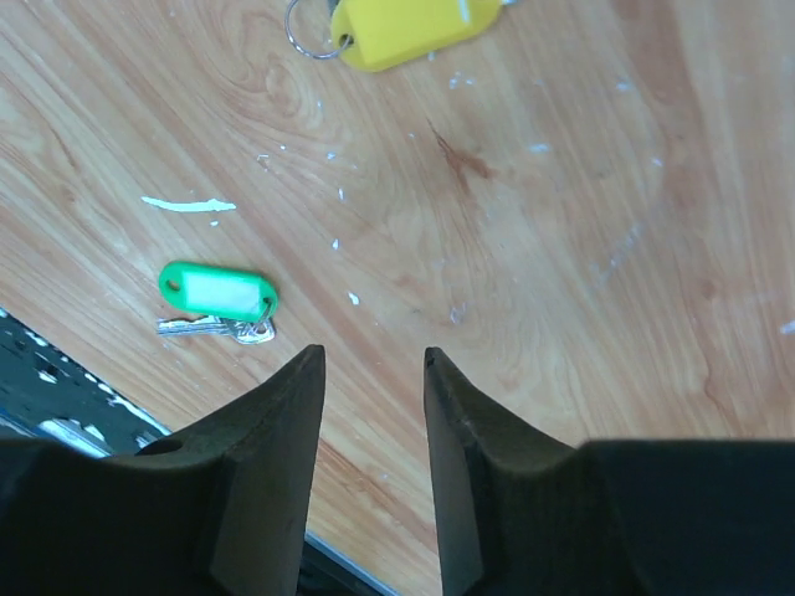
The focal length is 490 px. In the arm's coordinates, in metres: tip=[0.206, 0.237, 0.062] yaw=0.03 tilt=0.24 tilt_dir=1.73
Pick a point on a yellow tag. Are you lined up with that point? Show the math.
Yellow tag: pixel (390, 31)
Going straight down, the gripper lands at: (381, 269)
Error right in the picture ≈ 0.004 m
Error up in the picture ≈ 0.085 m
Picture right, in the arm's axes = (cos(yaw), sin(yaw)) = (cos(0.03), sin(0.03)) = (1.000, 0.030)
Picture up, in the arm's axes = (-sin(yaw), cos(yaw)) = (-0.030, 1.000)
Move = error right × picture right + error up × picture up = 0.004 × (1.000, 0.030) + 0.085 × (-0.030, 1.000) = (0.001, 0.085) m
New position = tip + move = (0.206, 0.237) + (0.001, 0.085) = (0.207, 0.322) m
Distance to move = √(0.001² + 0.085²) = 0.085 m
Lined up (within 0.02 m)? 0.085 ≥ 0.02, so no
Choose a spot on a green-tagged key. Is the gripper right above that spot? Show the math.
Green-tagged key: pixel (221, 292)
Going straight down, the gripper lands at: (381, 269)
Error right in the picture ≈ -0.064 m
Error up in the picture ≈ -0.010 m
Picture right, in the arm's axes = (cos(yaw), sin(yaw)) = (cos(0.03), sin(0.03)) = (1.000, 0.030)
Picture up, in the arm's axes = (-sin(yaw), cos(yaw)) = (-0.030, 1.000)
Move = error right × picture right + error up × picture up = -0.064 × (1.000, 0.030) + (-0.010) × (-0.030, 1.000) = (-0.064, -0.012) m
New position = tip + move = (0.206, 0.237) + (-0.064, -0.012) = (0.142, 0.225) m
Distance to move = √((-0.064)² + (-0.012)²) = 0.065 m
Lined up (within 0.02 m)? 0.065 ≥ 0.02, so no
